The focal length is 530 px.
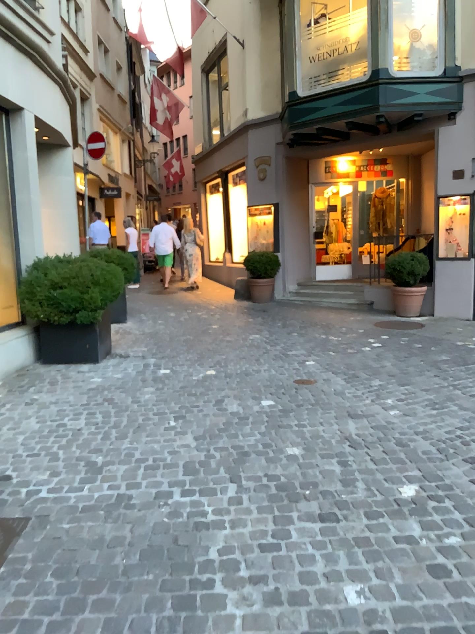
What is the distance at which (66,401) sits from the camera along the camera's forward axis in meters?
4.20

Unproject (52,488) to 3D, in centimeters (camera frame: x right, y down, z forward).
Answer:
(-98, 94, 281)

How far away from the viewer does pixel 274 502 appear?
8.56ft

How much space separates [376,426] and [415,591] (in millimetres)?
1737

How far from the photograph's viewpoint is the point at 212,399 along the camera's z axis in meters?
4.27

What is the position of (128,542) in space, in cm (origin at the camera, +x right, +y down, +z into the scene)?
(-47, 100, 230)

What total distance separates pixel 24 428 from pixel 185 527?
1772mm

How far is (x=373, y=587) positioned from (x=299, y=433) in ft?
5.10

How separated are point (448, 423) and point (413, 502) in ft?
4.08

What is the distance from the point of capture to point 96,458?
316 cm

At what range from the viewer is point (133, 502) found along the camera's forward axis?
8.65 feet

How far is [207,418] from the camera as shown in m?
3.83

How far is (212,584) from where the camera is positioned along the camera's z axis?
2018 millimetres

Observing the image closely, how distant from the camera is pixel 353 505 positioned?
2.58 metres

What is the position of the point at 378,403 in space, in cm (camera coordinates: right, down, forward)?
(110, 72, 410)

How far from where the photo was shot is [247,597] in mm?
1940
